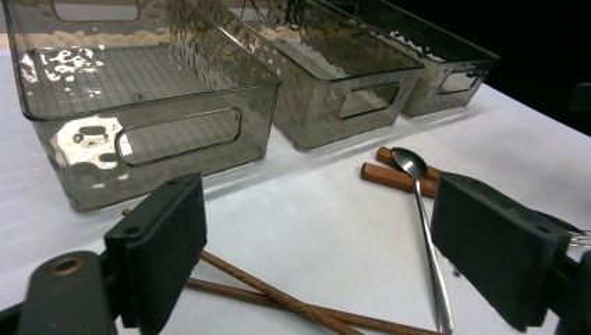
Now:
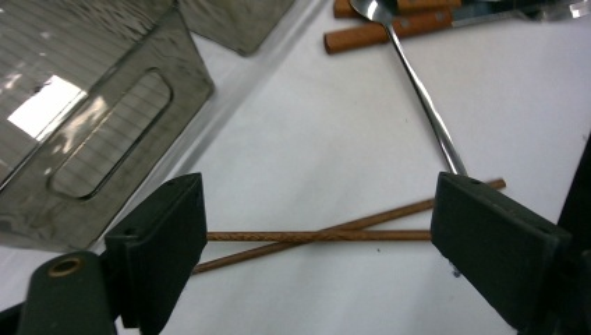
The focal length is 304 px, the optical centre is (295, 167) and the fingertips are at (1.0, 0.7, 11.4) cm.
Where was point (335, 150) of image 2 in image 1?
[338, 245]
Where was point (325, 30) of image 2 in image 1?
[366, 161]
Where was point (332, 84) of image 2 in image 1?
[356, 199]
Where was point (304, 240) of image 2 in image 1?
[279, 302]
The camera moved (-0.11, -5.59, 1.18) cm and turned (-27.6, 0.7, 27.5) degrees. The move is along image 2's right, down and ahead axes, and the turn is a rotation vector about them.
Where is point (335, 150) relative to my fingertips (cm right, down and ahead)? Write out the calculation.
Match in image 1: (338, 245)
Lens distortion: small
With the camera's turn undone = (338, 245) rotated by (27.6, -0.7, -27.5) degrees = (331, 73)
Shift in y = 73 - 150 = -77 px
Pixels from centre = 73 - 167 = -94 px
Depth = (focal length × move down - pixels from centre × move ahead) / shift = (304 × (-5.59) - (-94) × 1.18) / (-77) = (-1699.36 - (-110.92)) / (-77) = -1588.44 / (-77) = 20.6 cm
Right of the camera = (x - centre x) × depth / focal length = (335 - 295) × 20.6 / 304 = 2.7 cm
Down from the camera = (y - centre y) × depth / focal length = (150 - 167) × 20.6 / 304 = -1.2 cm
Offset = (right, down, depth) - fingertips = (2.7, -1.2, 20.6) - (1.0, 0.7, 11.4) = (1.7, -1.9, 9.2) cm
Between the fingers? no
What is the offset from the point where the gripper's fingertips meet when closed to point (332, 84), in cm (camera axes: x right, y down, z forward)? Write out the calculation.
Match in image 1: (356, 199)
Lens distortion: small
With the camera's turn undone = (356, 199) rotated by (27.6, -0.7, -27.5) degrees = (329, 17)
Shift in y = 17 - 84 = -67 px
Pixels from centre = 17 - 167 = -150 px
Depth = (focal length × move down - pixels from centre × move ahead) / shift = (304 × (-5.59) - (-150) × 1.18) / (-67) = (-1699.36 - (-177)) / (-67) = -1522.36 / (-67) = 22.7 cm
Right of the camera = (x - centre x) × depth / focal length = (332 - 295) × 22.7 / 304 = 2.8 cm
Down from the camera = (y - centre y) × depth / focal length = (84 - 167) × 22.7 / 304 = -6.2 cm
Offset = (right, down, depth) - fingertips = (2.8, -6.2, 22.7) - (1.0, 0.7, 11.4) = (1.8, -6.9, 11.3) cm
Between the fingers? no
